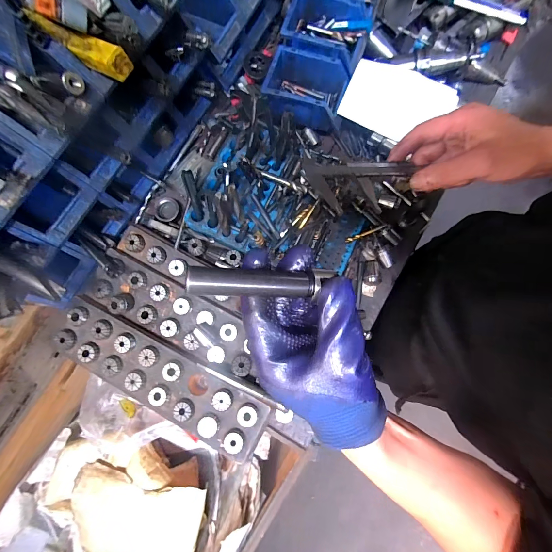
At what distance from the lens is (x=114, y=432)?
70.6cm

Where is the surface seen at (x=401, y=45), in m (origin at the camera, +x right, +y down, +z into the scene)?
(0.254, -0.467, 0.576)

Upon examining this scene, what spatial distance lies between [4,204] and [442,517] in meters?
0.555

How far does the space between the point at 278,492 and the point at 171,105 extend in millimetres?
796

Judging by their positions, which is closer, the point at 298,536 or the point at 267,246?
the point at 267,246

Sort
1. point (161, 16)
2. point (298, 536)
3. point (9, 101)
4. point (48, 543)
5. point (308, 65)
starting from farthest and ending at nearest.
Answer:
1. point (298, 536)
2. point (48, 543)
3. point (308, 65)
4. point (161, 16)
5. point (9, 101)

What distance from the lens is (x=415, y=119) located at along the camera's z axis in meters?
0.606

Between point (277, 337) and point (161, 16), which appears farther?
point (161, 16)

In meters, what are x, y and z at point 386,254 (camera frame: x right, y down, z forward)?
(0.202, -0.039, 0.522)

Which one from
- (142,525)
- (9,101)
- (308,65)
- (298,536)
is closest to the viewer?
(9,101)

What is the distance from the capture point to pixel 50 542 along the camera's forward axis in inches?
31.60

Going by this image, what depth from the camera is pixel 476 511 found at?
0.242 metres

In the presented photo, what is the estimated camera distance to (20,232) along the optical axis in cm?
40.4

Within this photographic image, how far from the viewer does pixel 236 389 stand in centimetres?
44.2

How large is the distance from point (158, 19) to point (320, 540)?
1.671 meters

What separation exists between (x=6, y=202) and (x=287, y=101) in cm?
44.4

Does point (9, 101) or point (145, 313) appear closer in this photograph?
point (9, 101)

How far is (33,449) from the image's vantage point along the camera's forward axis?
2.289 feet

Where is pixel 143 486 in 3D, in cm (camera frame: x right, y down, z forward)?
(-30.1, 48.0, 65.5)

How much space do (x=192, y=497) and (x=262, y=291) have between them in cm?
66.3

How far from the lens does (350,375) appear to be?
0.648 feet

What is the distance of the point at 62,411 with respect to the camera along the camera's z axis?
2.365ft

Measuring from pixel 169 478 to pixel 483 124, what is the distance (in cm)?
85.7
